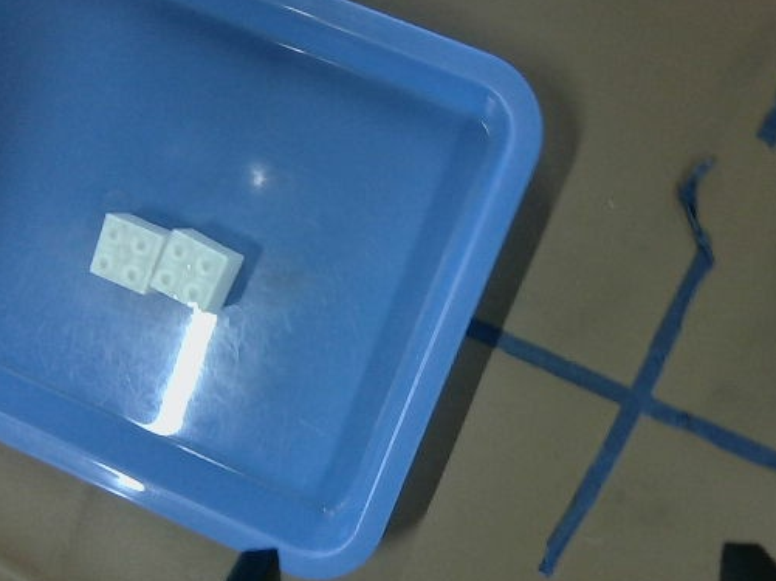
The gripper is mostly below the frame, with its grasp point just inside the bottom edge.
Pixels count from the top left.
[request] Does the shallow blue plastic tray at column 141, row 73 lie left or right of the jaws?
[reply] Easy: left.
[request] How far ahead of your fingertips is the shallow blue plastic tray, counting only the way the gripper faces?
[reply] It's 0.223 meters.
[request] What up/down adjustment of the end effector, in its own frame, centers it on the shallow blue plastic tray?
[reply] Jog 0.156 meters up.
